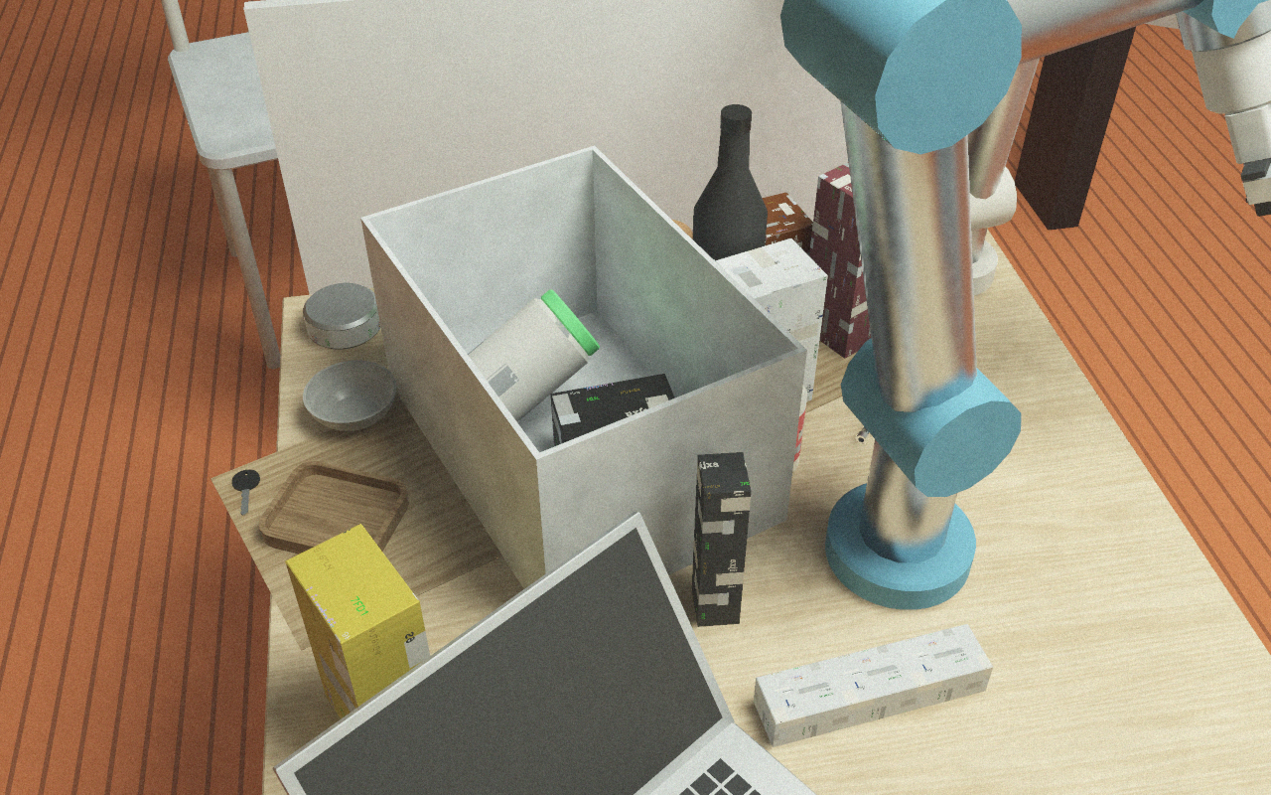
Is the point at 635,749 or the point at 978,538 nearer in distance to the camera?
the point at 635,749

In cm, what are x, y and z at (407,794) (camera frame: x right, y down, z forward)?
(-16.0, 27.9, 87.5)

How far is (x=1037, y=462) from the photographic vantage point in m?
1.276

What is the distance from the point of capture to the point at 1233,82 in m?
1.016

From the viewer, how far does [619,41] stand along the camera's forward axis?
164.6cm

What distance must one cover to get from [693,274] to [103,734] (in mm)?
1144

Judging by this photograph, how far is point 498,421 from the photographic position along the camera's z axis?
103.3 cm

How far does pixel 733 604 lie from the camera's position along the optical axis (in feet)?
3.635

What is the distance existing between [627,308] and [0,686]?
1.141 meters

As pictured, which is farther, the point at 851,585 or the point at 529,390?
the point at 529,390

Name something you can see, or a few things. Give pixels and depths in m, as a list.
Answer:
- tray [332, 507]: 1.229 m
- bowl [350, 395]: 1.345 m

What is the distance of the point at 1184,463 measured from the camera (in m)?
2.136

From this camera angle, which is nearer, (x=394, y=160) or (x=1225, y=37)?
(x=1225, y=37)

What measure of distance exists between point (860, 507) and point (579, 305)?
428mm

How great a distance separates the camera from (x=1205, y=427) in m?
2.200

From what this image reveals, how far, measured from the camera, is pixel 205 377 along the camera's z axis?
7.564 feet

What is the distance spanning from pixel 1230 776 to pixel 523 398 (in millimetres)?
701

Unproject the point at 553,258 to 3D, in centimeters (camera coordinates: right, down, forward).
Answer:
(-9.0, -15.2, 137.0)
